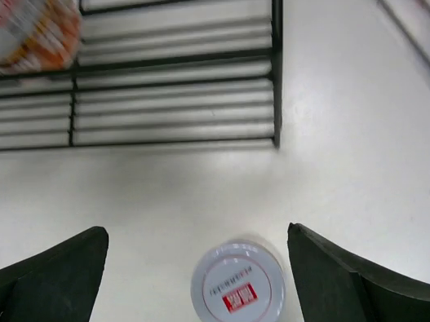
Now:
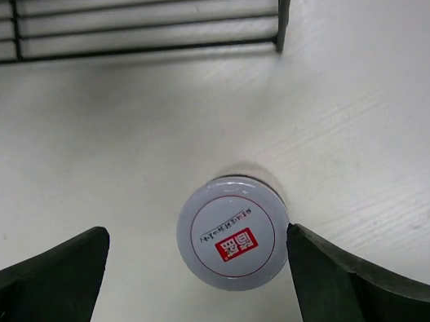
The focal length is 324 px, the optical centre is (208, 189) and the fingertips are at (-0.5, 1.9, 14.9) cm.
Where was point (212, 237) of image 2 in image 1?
[219, 290]
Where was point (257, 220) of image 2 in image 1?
[257, 277]
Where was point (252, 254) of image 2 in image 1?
[252, 307]
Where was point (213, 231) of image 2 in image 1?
[220, 286]
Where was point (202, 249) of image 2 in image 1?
[211, 300]
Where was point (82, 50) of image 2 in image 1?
[120, 140]
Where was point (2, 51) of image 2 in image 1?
[58, 139]
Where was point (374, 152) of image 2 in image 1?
[359, 229]
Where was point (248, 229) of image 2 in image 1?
[249, 284]
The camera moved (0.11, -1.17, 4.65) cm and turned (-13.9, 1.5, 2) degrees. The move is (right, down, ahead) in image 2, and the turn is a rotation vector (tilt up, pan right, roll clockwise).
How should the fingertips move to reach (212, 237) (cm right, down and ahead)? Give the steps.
Same point in image 1: (219, 290)
Lens distortion: small
Without the rotation = (219, 290) rotated by (13.9, -1.5, -2) degrees = (212, 208)
Parallax in y = 208 - 237 = -29 px
Pixels from centre = 208 - 189 = 19 px
Depth = (focal length * move down - pixels from centre * move ahead) / parallax = (324 * (-1.17) - 19 * 4.65) / (-29) = (-379.08 - 88.35) / (-29) = -467.43 / (-29) = 16.1 cm
Right of the camera = (x - centre x) * depth / focal length = (212 - 208) * 16.1 / 324 = 0.2 cm
Down from the camera = (y - centre y) * depth / focal length = (237 - 189) * 16.1 / 324 = 2.4 cm
Offset = (right, down, depth) - fingertips = (0.2, 2.4, 16.1) - (-0.5, 1.9, 14.9) = (0.7, 0.5, 1.2) cm
Would closing now pinch that exact spot? maybe
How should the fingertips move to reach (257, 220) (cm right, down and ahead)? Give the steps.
Same point in image 1: (257, 277)
Lens distortion: small
Without the rotation = (257, 277) rotated by (13.9, -1.5, -2) degrees = (248, 195)
Parallax in y = 195 - 220 = -25 px
Pixels from centre = 195 - 189 = 6 px
Depth = (focal length * move down - pixels from centre * move ahead) / parallax = (324 * (-1.17) - 6 * 4.65) / (-25) = (-379.08 - 27.9) / (-25) = -406.98 / (-25) = 16.3 cm
Right of the camera = (x - centre x) * depth / focal length = (257 - 208) * 16.3 / 324 = 2.5 cm
Down from the camera = (y - centre y) * depth / focal length = (220 - 189) * 16.3 / 324 = 1.6 cm
Offset = (right, down, depth) - fingertips = (2.5, 1.6, 16.3) - (-0.5, 1.9, 14.9) = (3.0, -0.3, 1.4) cm
Would closing now pinch that exact spot? maybe
